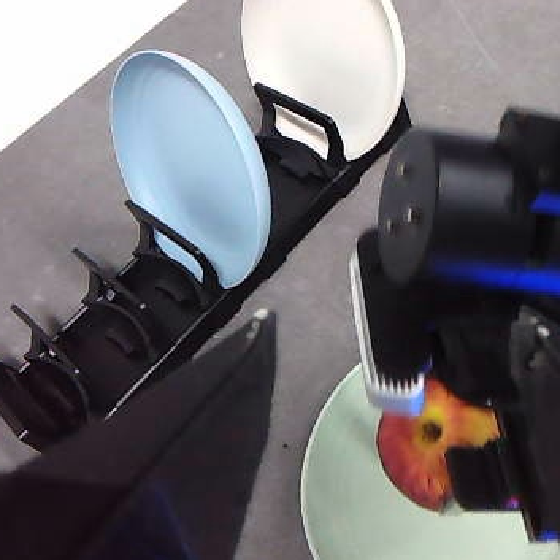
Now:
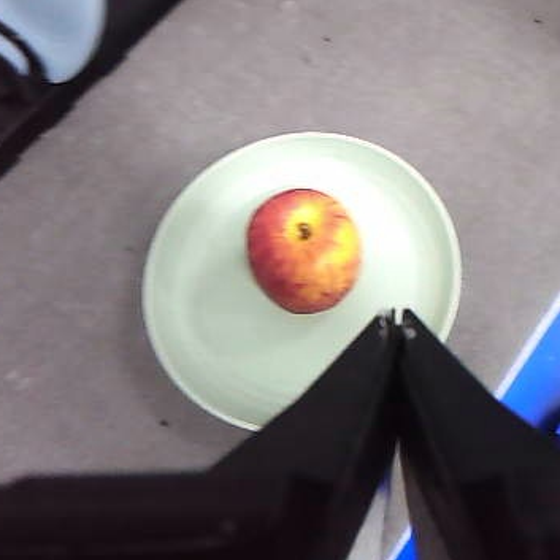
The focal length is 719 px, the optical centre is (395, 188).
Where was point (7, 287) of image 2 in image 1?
hidden
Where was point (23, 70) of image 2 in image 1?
[199, 278]
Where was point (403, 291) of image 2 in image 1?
hidden
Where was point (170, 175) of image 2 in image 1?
[324, 371]
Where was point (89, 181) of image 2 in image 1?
hidden
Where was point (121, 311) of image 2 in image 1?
[280, 512]
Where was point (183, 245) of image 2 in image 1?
[337, 443]
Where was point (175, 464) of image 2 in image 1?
out of view
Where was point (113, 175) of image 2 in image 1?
hidden
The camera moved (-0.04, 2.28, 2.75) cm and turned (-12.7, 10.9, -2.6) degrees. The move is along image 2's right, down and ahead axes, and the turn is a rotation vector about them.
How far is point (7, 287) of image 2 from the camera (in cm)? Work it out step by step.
In image 1: hidden, so can't triangulate
Depth by eye ≈ 49.3 cm
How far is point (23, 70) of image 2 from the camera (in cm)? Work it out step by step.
In image 1: (199, 278)
Lens distortion: small
Corrected for the turn = (199, 278) rotated by (12.7, -10.9, 2.6) degrees = (42, 105)
Parallax in y = 105 - 70 = 35 px
Pixels from centre = 105 - 188 = -83 px
Depth = (focal length · move down - pixels from centre · move ahead) / parallax = (719 · 2.28 - (-83) · 2.75) / 35 = (1639.32 - (-228.25)) / 35 = 1867.57 / 35 = 53.4 cm
